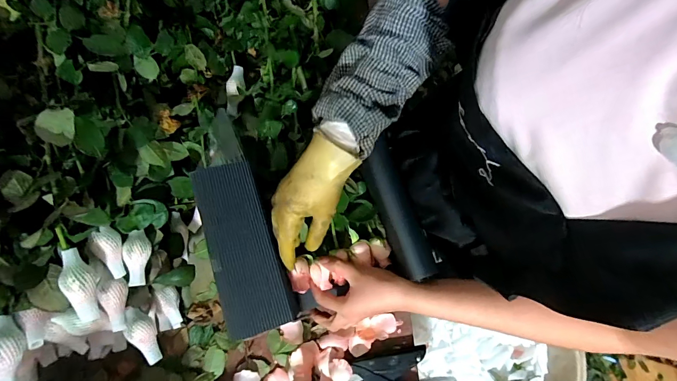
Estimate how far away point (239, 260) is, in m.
0.424
